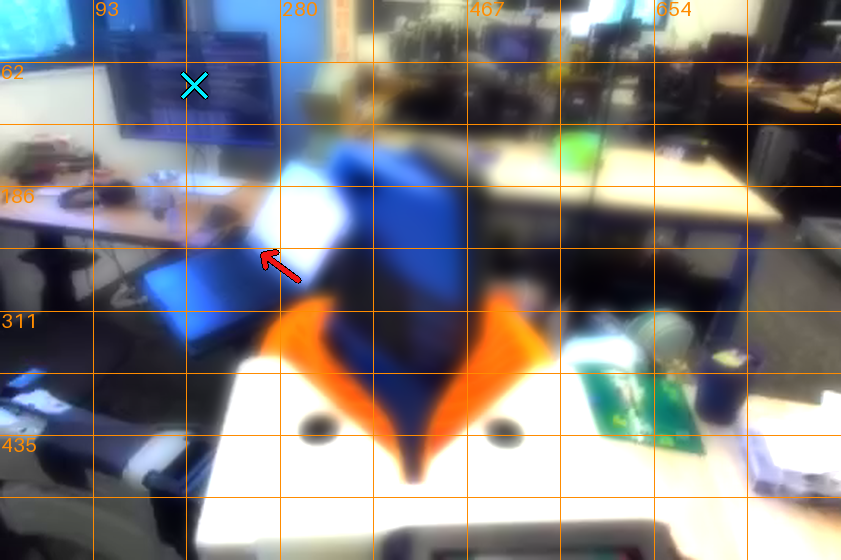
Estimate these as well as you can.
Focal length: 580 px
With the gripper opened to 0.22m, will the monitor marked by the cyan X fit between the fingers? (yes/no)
No
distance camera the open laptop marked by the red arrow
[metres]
About 1.26m
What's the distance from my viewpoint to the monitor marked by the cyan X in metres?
About 1.96m
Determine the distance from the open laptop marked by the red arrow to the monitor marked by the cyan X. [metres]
About 1.00m
